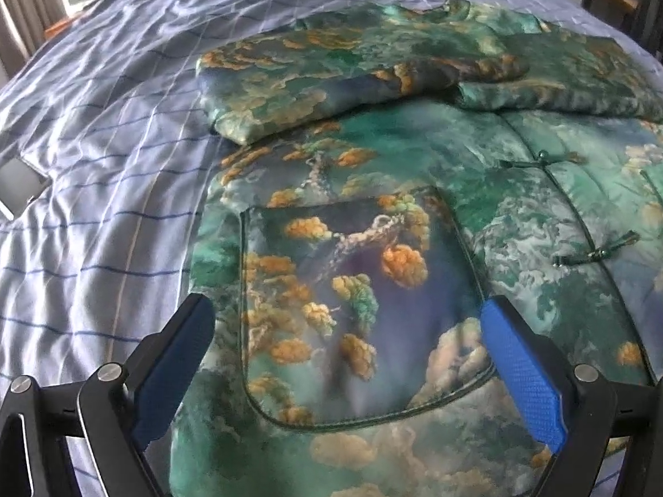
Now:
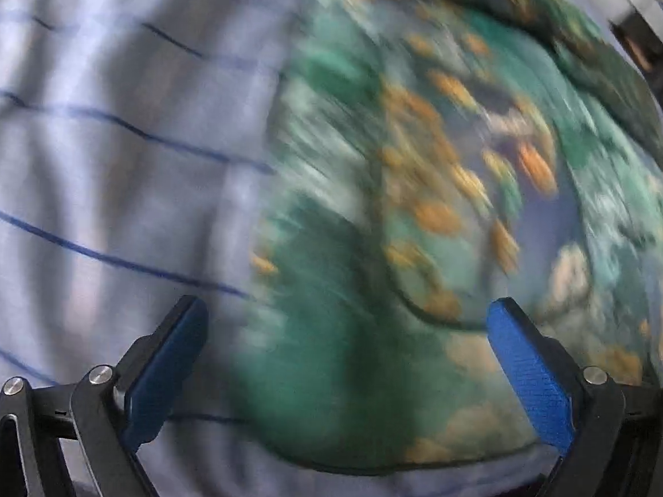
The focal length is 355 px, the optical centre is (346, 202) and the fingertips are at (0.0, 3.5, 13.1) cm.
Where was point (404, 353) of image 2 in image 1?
[269, 450]
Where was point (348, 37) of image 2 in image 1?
[216, 228]
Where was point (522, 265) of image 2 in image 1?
[380, 366]
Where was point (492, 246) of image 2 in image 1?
[343, 358]
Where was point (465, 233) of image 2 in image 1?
[311, 355]
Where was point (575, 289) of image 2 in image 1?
[467, 367]
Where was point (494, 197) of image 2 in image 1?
[341, 315]
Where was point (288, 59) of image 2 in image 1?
[187, 260]
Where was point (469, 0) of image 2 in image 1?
[339, 111]
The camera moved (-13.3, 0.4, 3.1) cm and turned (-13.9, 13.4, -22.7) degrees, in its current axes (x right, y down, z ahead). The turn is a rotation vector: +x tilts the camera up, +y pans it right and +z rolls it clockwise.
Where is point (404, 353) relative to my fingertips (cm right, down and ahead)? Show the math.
In image 1: (269, 450)
Lens distortion: too large to triangulate
Depth ≈ 10.9 cm
Right of the camera ≈ 1.9 cm
Down from the camera ≈ 5.0 cm
From the fingertips = (right, down, depth) - fingertips = (1.9, 5.0, 10.9) - (0.0, 3.5, 13.1) = (1.9, 1.5, -2.2) cm
Between the fingers? yes
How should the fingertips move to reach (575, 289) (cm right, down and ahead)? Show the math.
In image 1: (467, 367)
Lens distortion: too large to triangulate
Depth ≈ 15.9 cm
Right of the camera ≈ 12.4 cm
Down from the camera ≈ 4.7 cm
From the fingertips = (right, down, depth) - fingertips = (12.4, 4.7, 15.9) - (0.0, 3.5, 13.1) = (12.4, 1.2, 2.8) cm
Between the fingers? no
